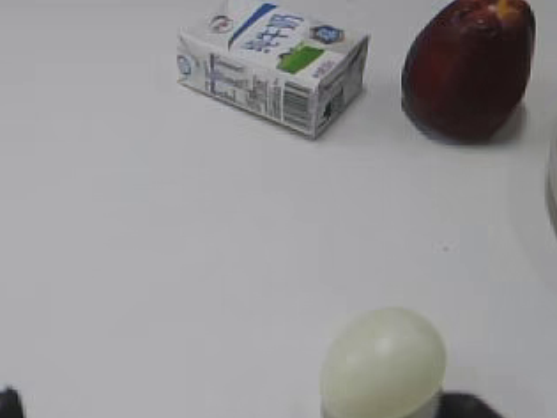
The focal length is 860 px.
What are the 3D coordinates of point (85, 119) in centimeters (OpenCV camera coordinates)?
(-12.3, -5.7, 54.6)

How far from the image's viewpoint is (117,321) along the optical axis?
17.15 inches

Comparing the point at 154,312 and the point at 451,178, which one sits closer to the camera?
the point at 154,312

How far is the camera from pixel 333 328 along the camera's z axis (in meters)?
0.439

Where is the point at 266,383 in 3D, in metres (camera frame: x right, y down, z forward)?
(-0.006, 0.083, 0.414)

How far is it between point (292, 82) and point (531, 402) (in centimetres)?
22.0

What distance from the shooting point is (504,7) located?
502 mm

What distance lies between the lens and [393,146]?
539 millimetres

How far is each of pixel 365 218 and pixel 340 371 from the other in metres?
0.126

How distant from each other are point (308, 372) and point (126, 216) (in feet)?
0.466

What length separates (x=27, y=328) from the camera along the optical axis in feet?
1.408

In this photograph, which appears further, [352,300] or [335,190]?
[335,190]

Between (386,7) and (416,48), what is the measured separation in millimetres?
134

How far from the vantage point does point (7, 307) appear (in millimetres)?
439

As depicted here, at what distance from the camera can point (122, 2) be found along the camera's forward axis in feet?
2.107

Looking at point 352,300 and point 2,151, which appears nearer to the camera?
point 352,300

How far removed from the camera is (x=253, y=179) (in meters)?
0.512

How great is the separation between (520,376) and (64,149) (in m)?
0.290

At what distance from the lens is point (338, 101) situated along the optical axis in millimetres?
543

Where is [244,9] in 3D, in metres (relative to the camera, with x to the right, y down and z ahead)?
(-0.022, -0.129, 0.565)

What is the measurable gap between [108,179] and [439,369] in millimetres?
225
